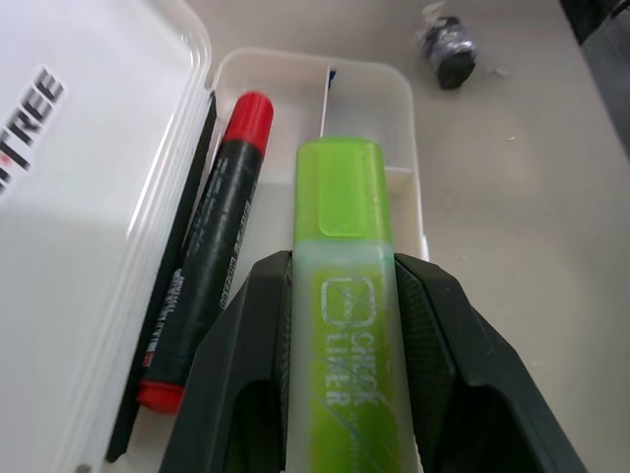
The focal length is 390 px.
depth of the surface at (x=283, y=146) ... 6.8 in
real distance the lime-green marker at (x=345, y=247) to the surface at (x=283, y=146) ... 3.8 in
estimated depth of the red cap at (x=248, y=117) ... 6.2 in
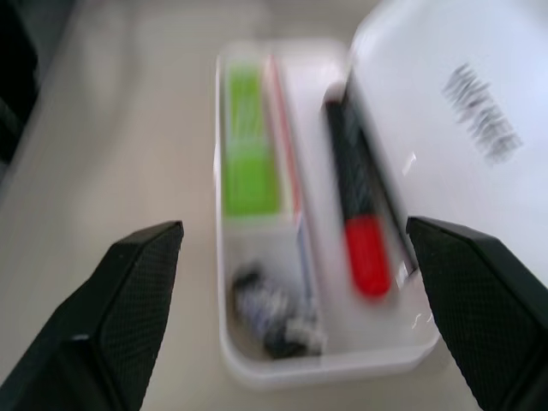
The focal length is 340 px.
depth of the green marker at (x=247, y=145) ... 8.1 in
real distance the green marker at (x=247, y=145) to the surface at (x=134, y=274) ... 5.9 in
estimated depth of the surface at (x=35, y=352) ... 2.1 in
